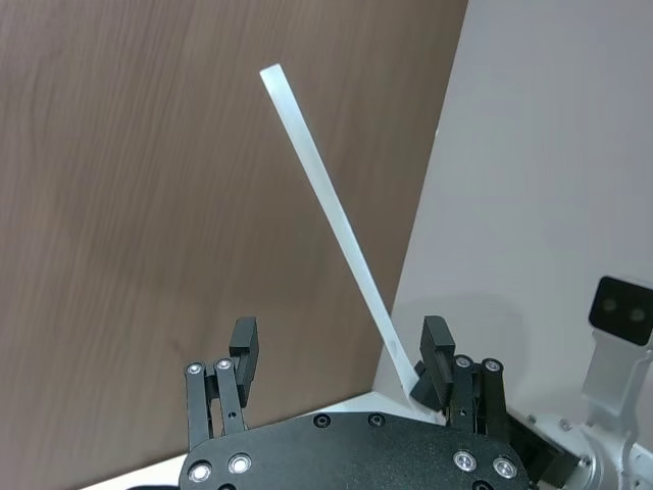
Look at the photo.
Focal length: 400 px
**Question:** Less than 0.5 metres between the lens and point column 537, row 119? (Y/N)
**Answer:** N

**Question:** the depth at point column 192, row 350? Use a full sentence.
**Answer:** In this image, the depth of point column 192, row 350 is roughly 0.456 metres.

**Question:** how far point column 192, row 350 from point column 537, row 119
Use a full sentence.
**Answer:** Point column 537, row 119 lies at a distance from point column 192, row 350 of about 0.676 metres.

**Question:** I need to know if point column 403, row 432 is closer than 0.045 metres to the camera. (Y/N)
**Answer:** N

